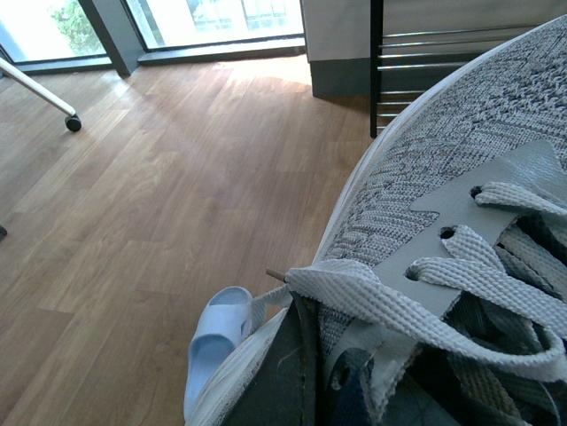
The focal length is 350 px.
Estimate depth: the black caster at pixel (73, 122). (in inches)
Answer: 50.8in
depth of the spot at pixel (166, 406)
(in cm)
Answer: 56.2cm
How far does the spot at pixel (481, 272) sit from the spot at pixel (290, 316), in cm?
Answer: 4.0cm
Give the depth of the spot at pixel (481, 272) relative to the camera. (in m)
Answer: 0.071m
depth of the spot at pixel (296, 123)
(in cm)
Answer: 105.6cm
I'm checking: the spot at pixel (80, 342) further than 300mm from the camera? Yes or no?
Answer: yes
